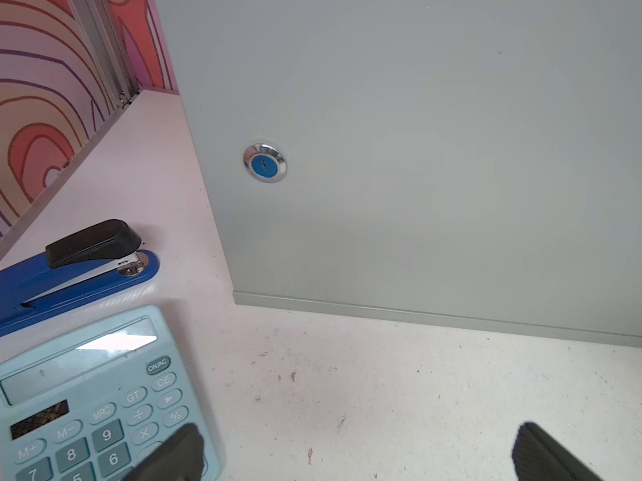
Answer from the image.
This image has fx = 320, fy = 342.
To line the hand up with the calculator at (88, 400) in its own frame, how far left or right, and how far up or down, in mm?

You'd move 203mm left and 110mm down.

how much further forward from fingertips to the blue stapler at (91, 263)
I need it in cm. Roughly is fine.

Looks like 20cm.

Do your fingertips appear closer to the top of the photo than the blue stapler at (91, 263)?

No.

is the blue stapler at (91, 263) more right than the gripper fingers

no

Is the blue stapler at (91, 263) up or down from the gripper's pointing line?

Move the gripper down.

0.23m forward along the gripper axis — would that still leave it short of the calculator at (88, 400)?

no

